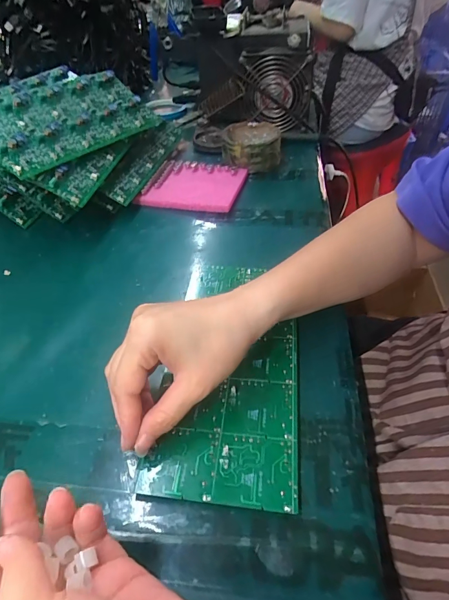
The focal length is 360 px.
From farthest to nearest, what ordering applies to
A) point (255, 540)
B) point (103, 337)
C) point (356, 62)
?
1. point (356, 62)
2. point (103, 337)
3. point (255, 540)

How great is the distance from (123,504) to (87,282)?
23.4cm

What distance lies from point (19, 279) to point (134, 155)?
244 mm

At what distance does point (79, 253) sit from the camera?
17.18 inches

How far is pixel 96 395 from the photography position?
299mm

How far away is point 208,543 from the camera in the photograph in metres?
0.23

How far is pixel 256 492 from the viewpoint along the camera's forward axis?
23.6 centimetres

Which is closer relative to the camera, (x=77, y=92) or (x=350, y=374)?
(x=350, y=374)

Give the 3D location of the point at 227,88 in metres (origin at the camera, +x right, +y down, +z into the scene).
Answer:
(0.004, -0.347, 0.597)

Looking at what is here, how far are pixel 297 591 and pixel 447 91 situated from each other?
7.253 feet

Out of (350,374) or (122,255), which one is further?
(122,255)

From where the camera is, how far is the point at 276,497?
23.4 centimetres

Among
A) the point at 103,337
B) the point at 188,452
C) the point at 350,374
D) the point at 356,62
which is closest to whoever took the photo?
the point at 188,452

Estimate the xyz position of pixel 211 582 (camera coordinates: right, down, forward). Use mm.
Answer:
(-8, 163, 213)

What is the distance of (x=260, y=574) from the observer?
0.21 meters

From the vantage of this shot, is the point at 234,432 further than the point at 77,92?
No

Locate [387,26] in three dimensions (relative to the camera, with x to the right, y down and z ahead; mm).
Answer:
(426, -715, 948)

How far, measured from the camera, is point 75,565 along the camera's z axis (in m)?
0.17

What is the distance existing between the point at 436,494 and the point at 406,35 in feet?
3.73

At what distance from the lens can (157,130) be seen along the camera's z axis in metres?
0.57

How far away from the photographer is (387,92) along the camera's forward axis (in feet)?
3.39

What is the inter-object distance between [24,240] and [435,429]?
49.3cm

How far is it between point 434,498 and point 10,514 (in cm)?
28.7
